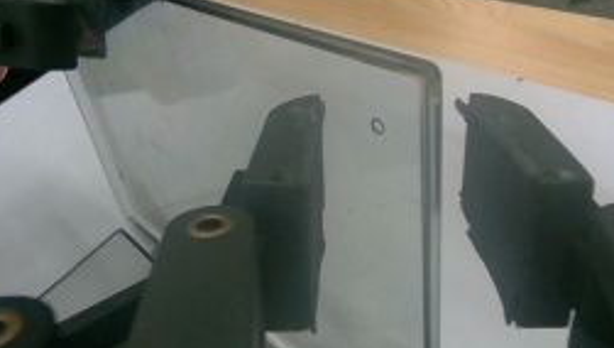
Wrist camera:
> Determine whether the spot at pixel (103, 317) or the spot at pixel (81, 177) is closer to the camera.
The spot at pixel (103, 317).
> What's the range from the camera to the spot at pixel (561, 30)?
About 357 millimeters.
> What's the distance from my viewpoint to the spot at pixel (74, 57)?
About 202 millimeters.
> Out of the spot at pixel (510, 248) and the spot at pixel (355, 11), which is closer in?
The spot at pixel (510, 248).
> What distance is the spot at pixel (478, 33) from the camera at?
About 384 millimeters.
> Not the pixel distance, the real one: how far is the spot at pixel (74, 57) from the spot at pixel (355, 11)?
About 298 millimeters.
